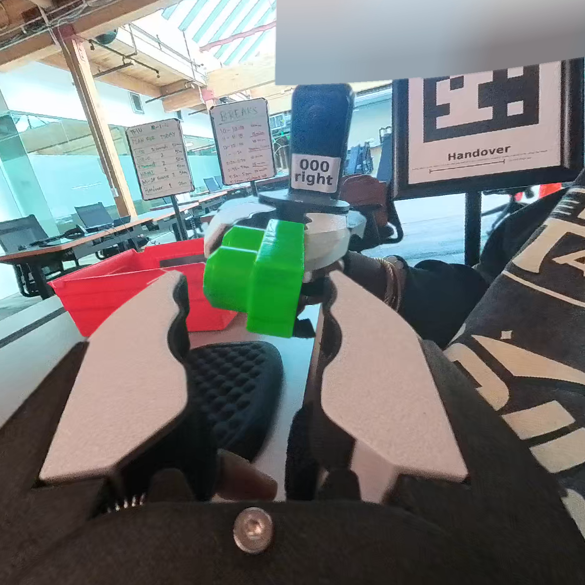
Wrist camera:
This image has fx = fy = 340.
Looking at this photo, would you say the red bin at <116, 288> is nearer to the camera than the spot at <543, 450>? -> no
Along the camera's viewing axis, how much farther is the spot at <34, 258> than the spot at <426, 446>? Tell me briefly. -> Just about 85.6 inches.
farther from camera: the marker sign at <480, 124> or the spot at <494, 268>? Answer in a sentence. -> The marker sign at <480, 124> is further.
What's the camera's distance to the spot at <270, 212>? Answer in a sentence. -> It's 8.9 inches away.
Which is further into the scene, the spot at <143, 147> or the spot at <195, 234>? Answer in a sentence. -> The spot at <195, 234> is the farther one.
